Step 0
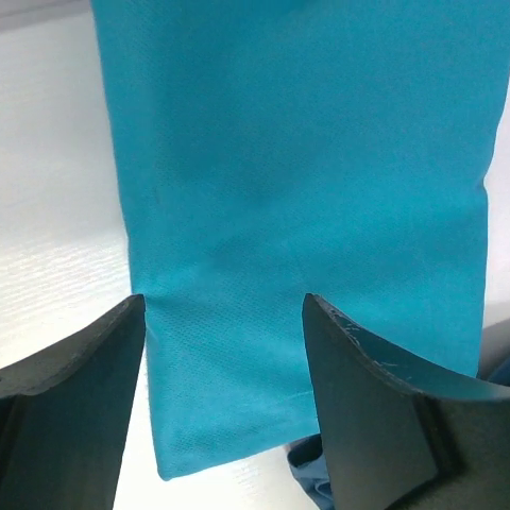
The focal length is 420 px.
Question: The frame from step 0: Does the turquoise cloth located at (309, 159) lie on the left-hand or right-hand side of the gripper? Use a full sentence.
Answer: To center on the turquoise cloth located at (309, 159), the arm must translate right.

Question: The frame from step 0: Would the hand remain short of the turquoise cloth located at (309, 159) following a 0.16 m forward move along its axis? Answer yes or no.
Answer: No

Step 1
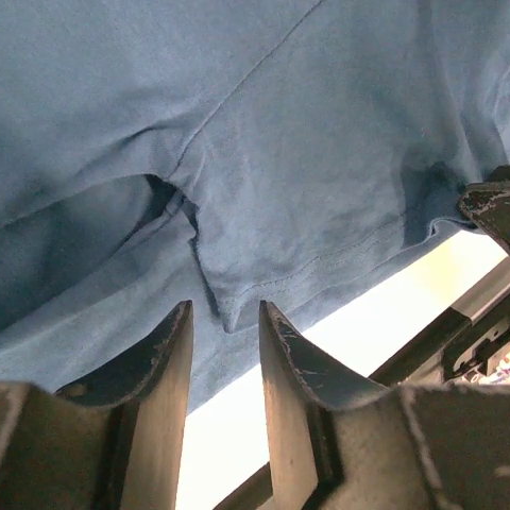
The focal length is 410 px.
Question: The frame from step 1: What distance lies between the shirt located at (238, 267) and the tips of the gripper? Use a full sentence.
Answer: The shirt located at (238, 267) is located 0.023 m from the end effector's fingertips.

